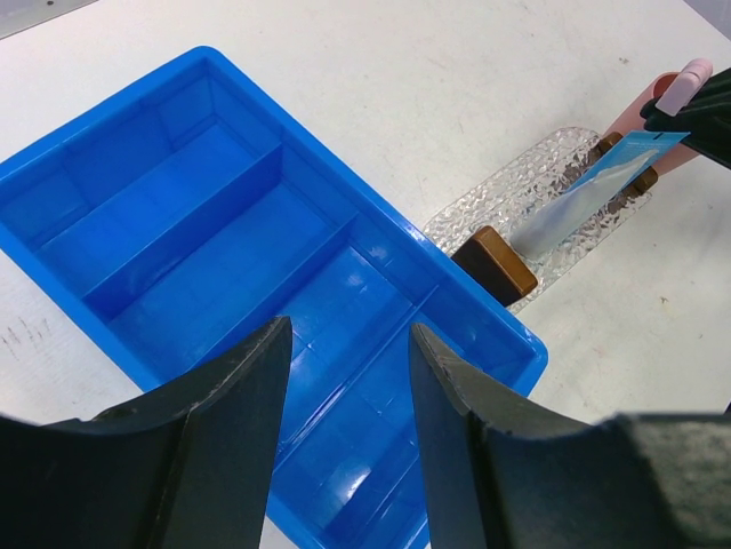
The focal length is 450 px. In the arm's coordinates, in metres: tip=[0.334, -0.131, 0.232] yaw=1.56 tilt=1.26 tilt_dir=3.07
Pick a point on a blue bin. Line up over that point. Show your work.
Blue bin: at (194, 245)
Where the gripper would land: (304, 400)
Gap right in the image ≈ -0.097 m
Gap up in the image ≈ 0.116 m
Image right, in the arm's axes = (cos(yaw), sin(yaw)) = (cos(1.56), sin(1.56)) = (0.011, 1.000)
Image up, in the arm's axes = (-sin(yaw), cos(yaw)) = (-1.000, 0.011)
Move = gap right × image right + gap up × image up = -0.097 × (0.011, 1.000) + 0.116 × (-1.000, 0.011) = (-0.117, -0.096) m
New position = tip + move = (0.334, -0.131) + (-0.117, -0.096) = (0.217, -0.227) m
Distance to move = √((-0.117)² + (-0.096)²) = 0.151 m
Lined up already (within 0.02 m)? 0.151 ≥ 0.02, so no
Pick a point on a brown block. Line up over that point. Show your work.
Brown block: at (486, 256)
Where the gripper would land: (304, 400)
Gap right in the image ≈ 0.123 m
Gap up in the image ≈ 0.101 m
Image right, in the arm's axes = (cos(yaw), sin(yaw)) = (cos(1.56), sin(1.56)) = (0.011, 1.000)
Image up, in the arm's axes = (-sin(yaw), cos(yaw)) = (-1.000, 0.011)
Move = gap right × image right + gap up × image up = 0.123 × (0.011, 1.000) + 0.101 × (-1.000, 0.011) = (-0.100, 0.124) m
New position = tip + move = (0.334, -0.131) + (-0.100, 0.124) = (0.234, -0.007) m
Distance to move = √((-0.100)² + 0.124²) = 0.159 m
Lined up already (within 0.02 m)? 0.159 ≥ 0.02, so no
